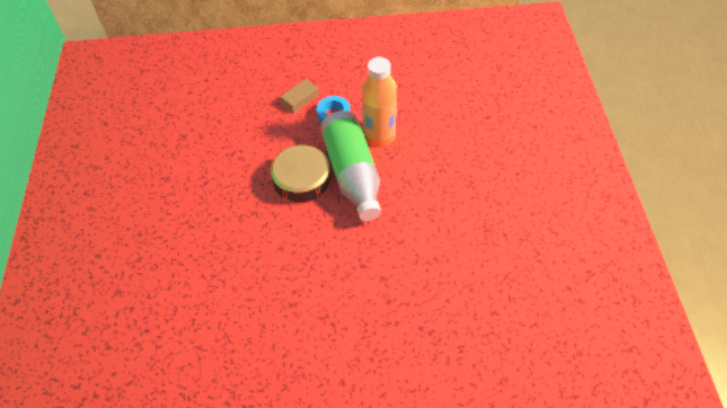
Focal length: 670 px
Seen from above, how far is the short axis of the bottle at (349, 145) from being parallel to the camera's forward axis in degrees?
74°.

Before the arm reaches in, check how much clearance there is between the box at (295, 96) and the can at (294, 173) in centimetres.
9.1 centimetres.

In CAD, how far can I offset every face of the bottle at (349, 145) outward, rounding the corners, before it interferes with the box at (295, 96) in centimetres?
7.3 centimetres.

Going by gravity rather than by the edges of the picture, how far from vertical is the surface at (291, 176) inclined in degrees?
90°.

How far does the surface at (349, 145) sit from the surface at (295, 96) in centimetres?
16.5 centimetres.

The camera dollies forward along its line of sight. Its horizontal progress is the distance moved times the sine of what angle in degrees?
34°.

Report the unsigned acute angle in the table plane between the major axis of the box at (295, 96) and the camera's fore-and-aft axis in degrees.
46°.

